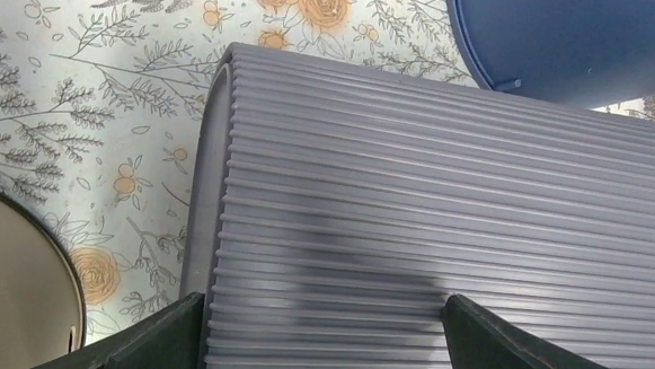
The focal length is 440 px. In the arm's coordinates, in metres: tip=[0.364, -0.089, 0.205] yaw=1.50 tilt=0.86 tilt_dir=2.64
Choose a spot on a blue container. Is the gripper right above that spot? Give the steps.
Blue container: at (577, 36)
Spot straight below the gripper: (325, 300)
Gap right in the picture ≈ 0.242 m
Gap up in the picture ≈ 0.151 m
Picture right, in the arm's axes = (cos(yaw), sin(yaw)) = (cos(1.50), sin(1.50)) = (0.071, 0.997)
Picture up, in the arm's axes = (-sin(yaw), cos(yaw)) = (-0.997, 0.071)
Move = gap right · picture right + gap up · picture up = 0.242 · (0.071, 0.997) + 0.151 · (-0.997, 0.071) = (-0.133, 0.252) m
New position = tip + move = (0.364, -0.089) + (-0.133, 0.252) = (0.231, 0.163) m
Distance to move = √((-0.133)² + 0.252²) = 0.285 m
Lined up (within 0.02 m)? 0.285 ≥ 0.02, so no
